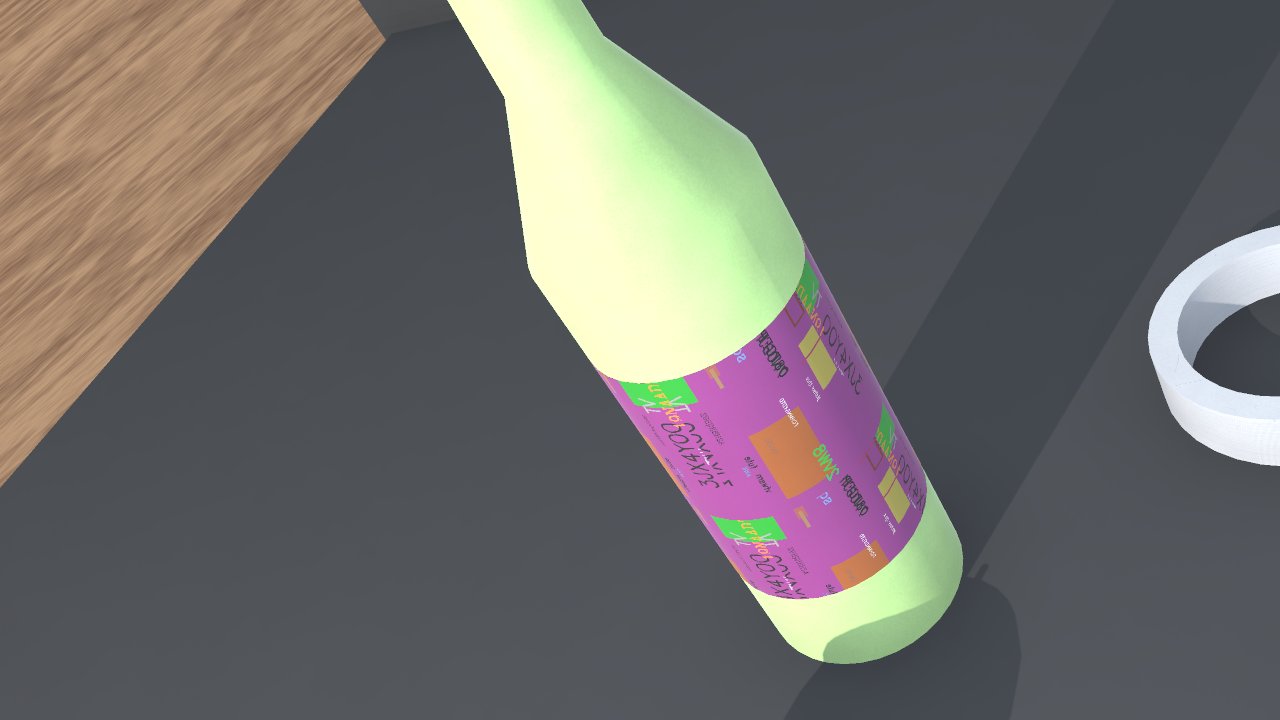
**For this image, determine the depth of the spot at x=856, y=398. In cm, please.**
Approximately 42.4 cm

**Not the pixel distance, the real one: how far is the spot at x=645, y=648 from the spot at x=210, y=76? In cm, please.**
Approximately 215.4 cm

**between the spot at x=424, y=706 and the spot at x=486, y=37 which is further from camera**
The spot at x=424, y=706

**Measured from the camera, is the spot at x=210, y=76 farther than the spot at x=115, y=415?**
Yes

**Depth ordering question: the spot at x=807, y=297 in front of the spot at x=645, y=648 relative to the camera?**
Yes

